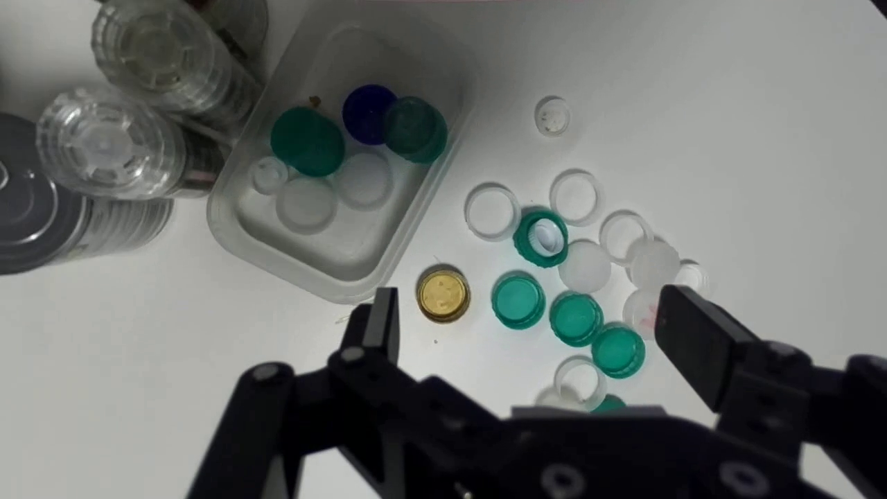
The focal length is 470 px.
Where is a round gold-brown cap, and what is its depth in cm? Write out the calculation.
Location: (443, 296)
Edge pixels: (433, 265), (452, 322)
Size in pixels = sqrt((452 - 433)^2 + (322 - 265)^2) = 60 px
Real size ≈ 4.4 cm
Distance from the camera = focal length * real size / size in pixels = 470 * 4.4 / 60 = 34.5 cm
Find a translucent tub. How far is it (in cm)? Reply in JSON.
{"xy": [277, 267], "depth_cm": 33.3}
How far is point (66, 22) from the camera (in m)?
0.302
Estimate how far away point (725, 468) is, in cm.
7.0
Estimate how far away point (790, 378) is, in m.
0.101
